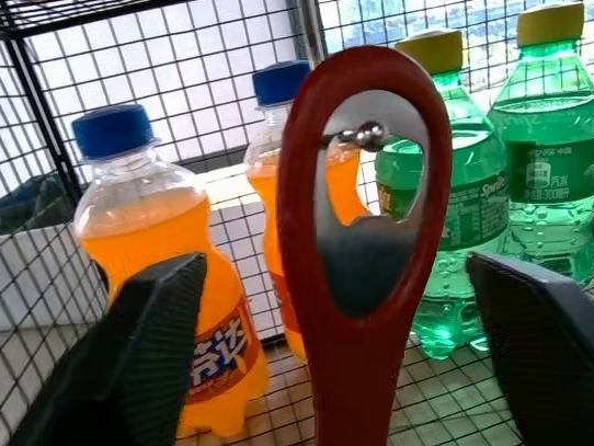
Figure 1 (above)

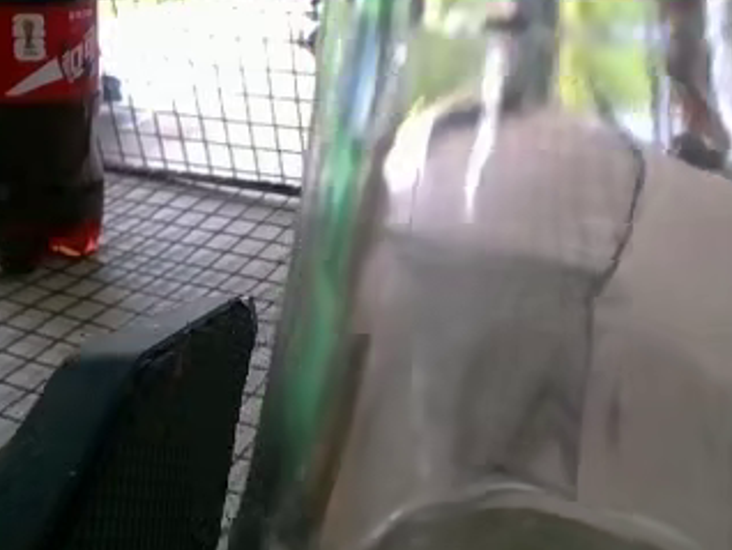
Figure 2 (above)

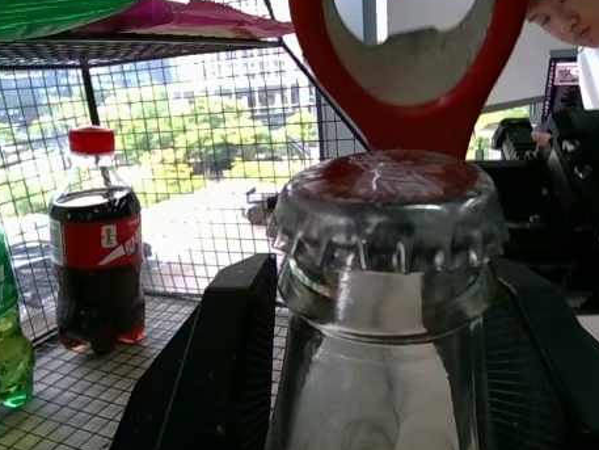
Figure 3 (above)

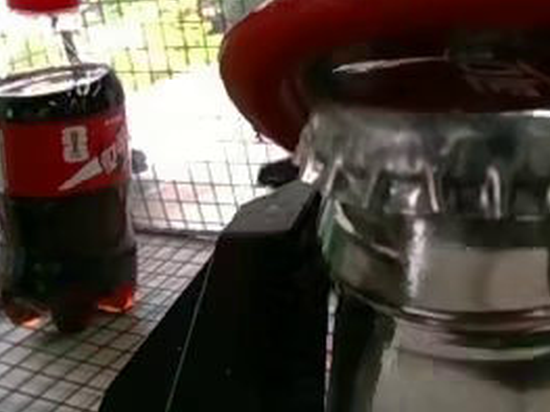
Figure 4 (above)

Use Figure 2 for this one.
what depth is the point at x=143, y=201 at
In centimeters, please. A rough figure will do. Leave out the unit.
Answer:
41
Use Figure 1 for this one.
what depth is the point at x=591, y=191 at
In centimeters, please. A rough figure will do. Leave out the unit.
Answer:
23
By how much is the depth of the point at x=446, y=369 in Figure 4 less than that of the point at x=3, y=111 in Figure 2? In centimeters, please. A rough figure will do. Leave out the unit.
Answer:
26
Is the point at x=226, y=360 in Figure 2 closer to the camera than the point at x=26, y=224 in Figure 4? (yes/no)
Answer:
Yes.
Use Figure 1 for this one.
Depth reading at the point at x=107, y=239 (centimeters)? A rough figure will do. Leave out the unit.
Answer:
18
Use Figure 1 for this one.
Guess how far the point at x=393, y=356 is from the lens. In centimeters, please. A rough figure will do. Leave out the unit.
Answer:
8
